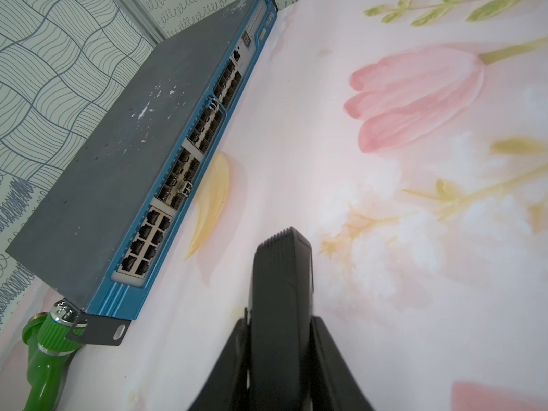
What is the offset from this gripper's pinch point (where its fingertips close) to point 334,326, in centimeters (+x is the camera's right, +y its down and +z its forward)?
(3.2, 1.6, 3.6)

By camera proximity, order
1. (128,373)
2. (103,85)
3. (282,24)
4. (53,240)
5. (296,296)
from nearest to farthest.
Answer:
1. (296,296)
2. (128,373)
3. (53,240)
4. (282,24)
5. (103,85)

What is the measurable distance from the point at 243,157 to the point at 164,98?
0.171 meters

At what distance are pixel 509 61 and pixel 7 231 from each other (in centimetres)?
61.9

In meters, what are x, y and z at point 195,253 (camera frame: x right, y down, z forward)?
(-0.072, 0.041, 0.214)

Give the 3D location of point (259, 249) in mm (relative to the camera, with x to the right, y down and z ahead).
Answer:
(-6, 18, 106)

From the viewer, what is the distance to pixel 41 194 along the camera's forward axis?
1.295ft

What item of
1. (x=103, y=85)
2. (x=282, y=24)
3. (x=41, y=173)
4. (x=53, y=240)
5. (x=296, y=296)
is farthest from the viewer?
(x=103, y=85)

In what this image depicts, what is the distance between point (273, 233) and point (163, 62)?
403 mm

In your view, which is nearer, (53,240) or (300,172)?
(300,172)

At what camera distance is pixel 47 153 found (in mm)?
402

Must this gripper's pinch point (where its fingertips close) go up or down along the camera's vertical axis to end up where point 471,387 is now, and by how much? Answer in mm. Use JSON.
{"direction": "down", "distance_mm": 23}

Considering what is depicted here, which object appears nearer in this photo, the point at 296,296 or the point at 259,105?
the point at 296,296

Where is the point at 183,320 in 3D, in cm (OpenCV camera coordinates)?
(-7.2, 8.5, 18.6)

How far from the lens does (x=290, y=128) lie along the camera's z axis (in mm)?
231

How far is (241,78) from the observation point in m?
0.317

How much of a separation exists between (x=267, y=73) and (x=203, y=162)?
0.145 m

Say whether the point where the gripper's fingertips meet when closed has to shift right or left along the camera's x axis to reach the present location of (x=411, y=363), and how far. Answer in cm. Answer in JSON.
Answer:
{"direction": "right", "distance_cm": 6.3}

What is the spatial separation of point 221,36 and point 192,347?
362 millimetres

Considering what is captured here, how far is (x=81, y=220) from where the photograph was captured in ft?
0.866

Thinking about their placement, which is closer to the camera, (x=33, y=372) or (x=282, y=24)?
(x=33, y=372)

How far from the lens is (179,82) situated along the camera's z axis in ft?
1.069

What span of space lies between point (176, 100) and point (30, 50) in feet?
1.041

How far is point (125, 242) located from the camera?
0.205 meters

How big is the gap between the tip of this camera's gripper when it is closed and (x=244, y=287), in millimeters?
81

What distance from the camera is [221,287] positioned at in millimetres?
183

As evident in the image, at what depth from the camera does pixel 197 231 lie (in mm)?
227
